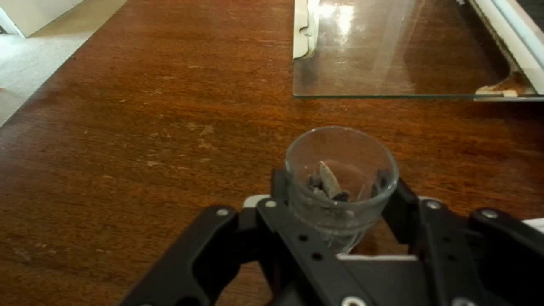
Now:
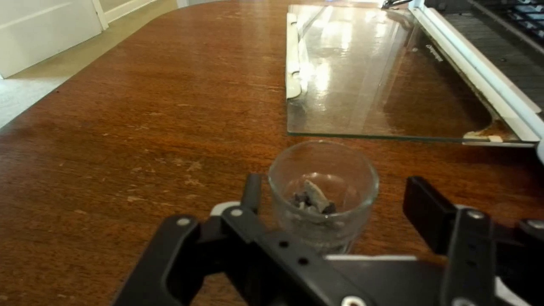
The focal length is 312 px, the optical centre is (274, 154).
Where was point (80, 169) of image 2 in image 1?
[103, 136]
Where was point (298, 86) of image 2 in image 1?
[305, 44]
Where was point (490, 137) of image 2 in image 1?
[504, 92]
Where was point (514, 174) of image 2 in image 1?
[528, 129]
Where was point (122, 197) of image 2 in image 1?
[143, 162]
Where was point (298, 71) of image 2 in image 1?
[306, 26]
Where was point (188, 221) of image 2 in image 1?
on the gripper
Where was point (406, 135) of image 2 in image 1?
[417, 90]
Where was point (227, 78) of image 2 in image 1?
[236, 35]
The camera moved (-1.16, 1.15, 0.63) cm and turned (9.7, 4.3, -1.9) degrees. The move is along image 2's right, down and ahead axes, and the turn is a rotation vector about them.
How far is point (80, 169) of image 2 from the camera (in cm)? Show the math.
Same point in image 1: (103, 136)
Lens distortion: small
Corrected for the turn = (103, 136) rotated by (-9.7, -4.3, 1.9) degrees = (70, 183)
Parallax in y = 183 - 169 = 14 px
Pixels from centre = 183 - 154 = 29 px
Depth = (focal length · move down - pixels from centre · move ahead) / parallax = (312 · 1.15 - 29 · 0.63) / 14 = (358.8 - 18.27) / 14 = 340.53 / 14 = 24.3 cm
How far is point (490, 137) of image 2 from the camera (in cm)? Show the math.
Same point in image 1: (504, 92)
Lens distortion: small
Corrected for the turn = (504, 92) rotated by (-9.7, -4.3, 1.9) degrees = (467, 154)
Parallax in x = 467 - 490 = -23 px
Pixels from centre = 467 - 274 = 193 px
Depth = (focal length · move right - pixels from centre · move ahead) / parallax = (312 · (-1.16) - 193 · 0.63) / (-23) = (-361.92 - 121.59) / (-23) = -483.51 / (-23) = 21.0 cm
